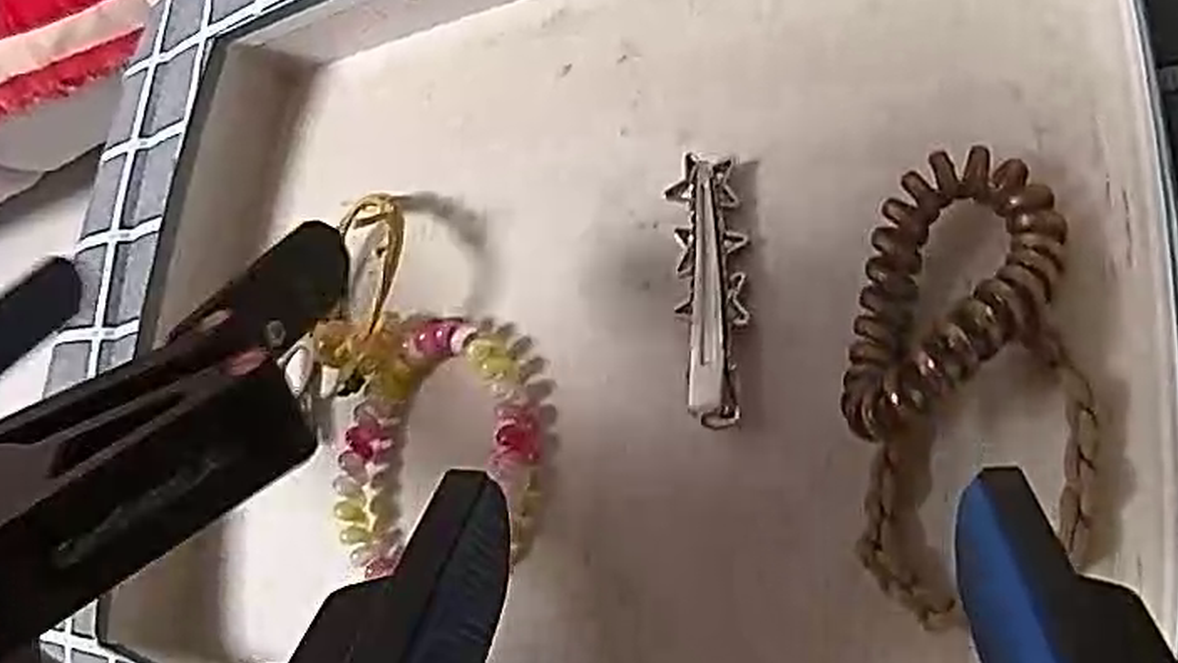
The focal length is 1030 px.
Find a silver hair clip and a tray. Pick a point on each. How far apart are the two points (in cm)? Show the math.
Silver hair clip: pixel (713, 236), depth ≈ 22.6 cm
Tray: pixel (834, 2), depth ≈ 24.1 cm
Offset in the image plane ≈ 6.3 cm
Depth offset = 24.1 - 22.6 = 1.5 cm
Total distance = sqrt(offset in the image plane^2 + depth offset^2) = sqrt(6.3^2 + 1.5^2) = 6.5 cm
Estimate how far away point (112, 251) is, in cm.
38.0
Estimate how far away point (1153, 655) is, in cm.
8.1
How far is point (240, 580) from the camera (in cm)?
27.3
